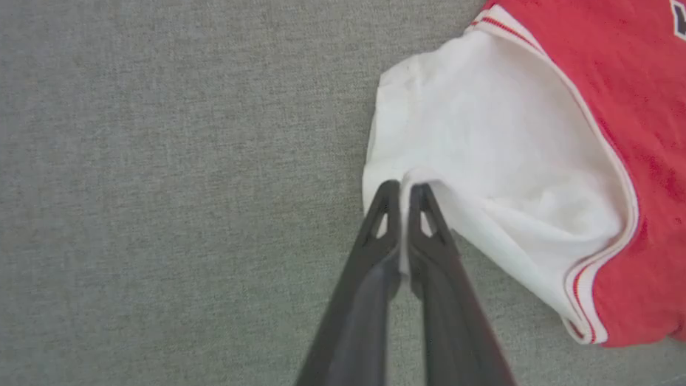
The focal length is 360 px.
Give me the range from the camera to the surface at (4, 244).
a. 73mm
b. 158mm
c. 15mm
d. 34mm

b.

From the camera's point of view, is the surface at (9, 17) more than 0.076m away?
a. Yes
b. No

a.

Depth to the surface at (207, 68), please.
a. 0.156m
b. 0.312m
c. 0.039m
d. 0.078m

a.

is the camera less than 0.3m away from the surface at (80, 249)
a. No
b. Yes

b.

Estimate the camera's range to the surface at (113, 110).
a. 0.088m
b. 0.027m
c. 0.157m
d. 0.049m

c.

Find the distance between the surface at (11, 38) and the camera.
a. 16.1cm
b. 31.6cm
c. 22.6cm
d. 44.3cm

a.

